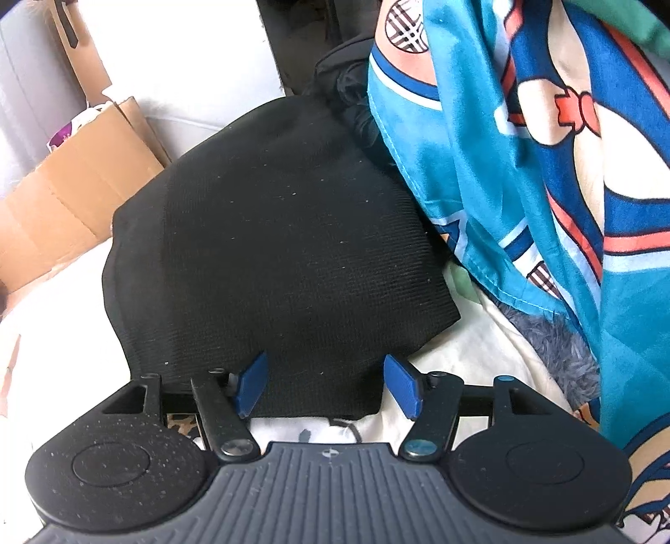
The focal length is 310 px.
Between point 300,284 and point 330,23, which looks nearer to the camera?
point 300,284

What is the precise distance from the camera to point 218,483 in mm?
45

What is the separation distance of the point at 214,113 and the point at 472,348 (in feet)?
1.465

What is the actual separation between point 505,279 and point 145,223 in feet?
1.065

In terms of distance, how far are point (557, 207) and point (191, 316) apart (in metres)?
0.251

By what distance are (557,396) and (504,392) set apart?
0.567 feet

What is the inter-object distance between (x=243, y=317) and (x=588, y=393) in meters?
0.265

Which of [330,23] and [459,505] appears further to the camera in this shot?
[330,23]

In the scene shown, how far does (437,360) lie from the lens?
215 millimetres

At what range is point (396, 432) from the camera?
179mm

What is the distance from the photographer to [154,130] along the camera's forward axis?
1.250ft

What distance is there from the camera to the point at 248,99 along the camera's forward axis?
0.391m

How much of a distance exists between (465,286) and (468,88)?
0.166 metres

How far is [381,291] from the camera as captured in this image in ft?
0.756

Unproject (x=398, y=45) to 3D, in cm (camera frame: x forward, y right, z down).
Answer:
(18.7, 5.1, -18.7)

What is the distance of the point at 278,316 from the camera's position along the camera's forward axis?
215mm

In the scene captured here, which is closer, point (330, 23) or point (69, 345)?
point (69, 345)

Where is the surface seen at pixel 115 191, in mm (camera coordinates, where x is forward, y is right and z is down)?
(394, -347, -150)

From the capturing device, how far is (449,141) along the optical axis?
18.9 centimetres

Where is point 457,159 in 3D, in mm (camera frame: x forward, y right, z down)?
(193, 87, -88)

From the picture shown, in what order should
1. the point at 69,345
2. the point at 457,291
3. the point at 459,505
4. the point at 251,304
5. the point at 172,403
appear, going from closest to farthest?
1. the point at 459,505
2. the point at 172,403
3. the point at 251,304
4. the point at 457,291
5. the point at 69,345

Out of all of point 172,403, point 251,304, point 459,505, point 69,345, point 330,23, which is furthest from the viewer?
point 330,23

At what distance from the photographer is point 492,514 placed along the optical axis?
0.036m
